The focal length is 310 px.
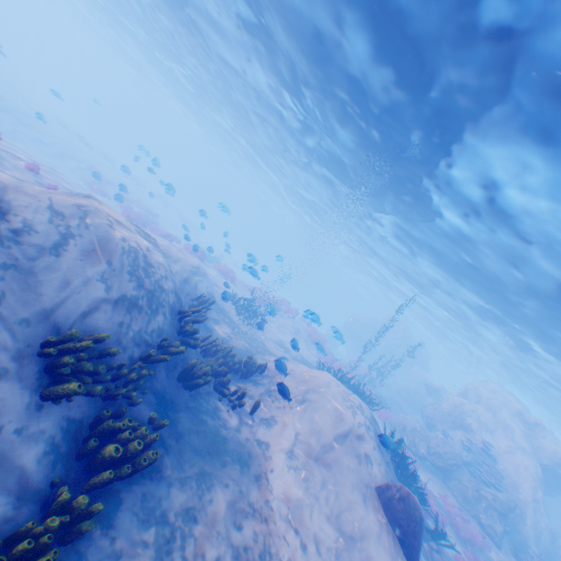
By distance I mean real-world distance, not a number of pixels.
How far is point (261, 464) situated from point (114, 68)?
92455 millimetres

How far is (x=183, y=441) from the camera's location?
6.71m

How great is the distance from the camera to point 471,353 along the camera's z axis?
40119 millimetres

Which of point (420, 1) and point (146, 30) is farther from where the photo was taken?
point (146, 30)

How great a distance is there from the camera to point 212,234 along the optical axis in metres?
62.6

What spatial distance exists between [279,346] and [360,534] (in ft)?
35.0

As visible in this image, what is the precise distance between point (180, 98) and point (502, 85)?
4526cm

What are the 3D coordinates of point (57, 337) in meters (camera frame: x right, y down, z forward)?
(-3.37, 0.87, 4.89)

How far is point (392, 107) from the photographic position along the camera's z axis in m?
12.4

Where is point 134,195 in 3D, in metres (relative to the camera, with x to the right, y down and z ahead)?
(-15.35, -9.00, 33.72)

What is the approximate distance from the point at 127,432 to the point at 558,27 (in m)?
11.5

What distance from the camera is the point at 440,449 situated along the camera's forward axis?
17.7 m

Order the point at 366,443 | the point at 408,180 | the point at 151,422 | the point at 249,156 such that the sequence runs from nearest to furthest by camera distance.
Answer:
the point at 151,422 → the point at 366,443 → the point at 408,180 → the point at 249,156

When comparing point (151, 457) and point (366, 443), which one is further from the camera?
point (366, 443)

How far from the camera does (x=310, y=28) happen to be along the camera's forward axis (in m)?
12.2

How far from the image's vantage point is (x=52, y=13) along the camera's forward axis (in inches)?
2915

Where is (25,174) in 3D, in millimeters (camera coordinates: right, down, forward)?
(-8456, -3553, 10731)

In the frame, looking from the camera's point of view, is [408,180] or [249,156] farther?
[249,156]

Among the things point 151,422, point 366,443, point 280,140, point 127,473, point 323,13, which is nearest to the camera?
point 127,473

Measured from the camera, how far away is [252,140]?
110 ft

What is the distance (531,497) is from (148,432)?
22.3 meters

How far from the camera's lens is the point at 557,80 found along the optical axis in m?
7.20

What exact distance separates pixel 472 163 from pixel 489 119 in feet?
7.71
